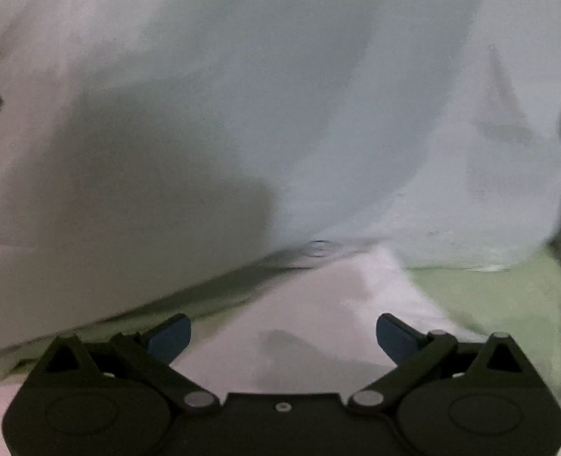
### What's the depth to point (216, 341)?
~224 mm

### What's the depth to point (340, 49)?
~157 mm

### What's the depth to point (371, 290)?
~232 mm

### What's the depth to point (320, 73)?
~168 mm

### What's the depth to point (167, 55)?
~136 mm

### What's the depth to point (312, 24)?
~142 mm

